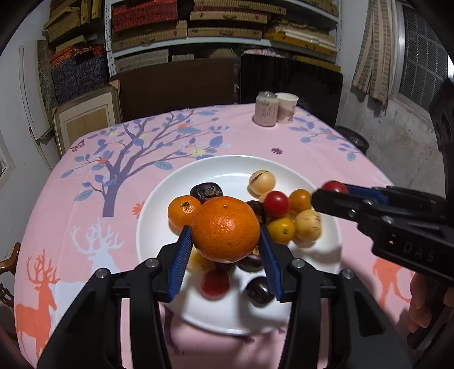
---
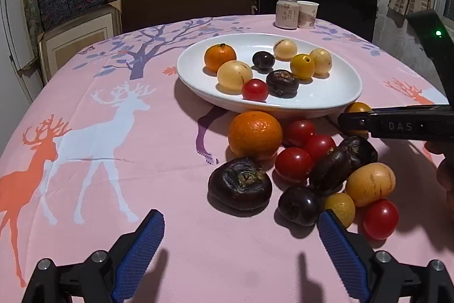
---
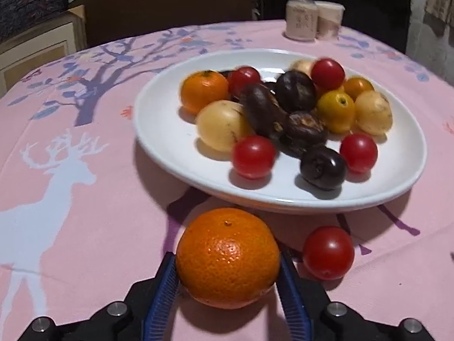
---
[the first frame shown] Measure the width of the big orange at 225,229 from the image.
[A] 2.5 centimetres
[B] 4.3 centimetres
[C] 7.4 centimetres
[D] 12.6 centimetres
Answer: B
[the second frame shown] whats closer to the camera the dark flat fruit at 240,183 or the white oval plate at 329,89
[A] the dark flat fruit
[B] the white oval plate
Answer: A
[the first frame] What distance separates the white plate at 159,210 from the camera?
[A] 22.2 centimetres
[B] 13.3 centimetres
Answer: A
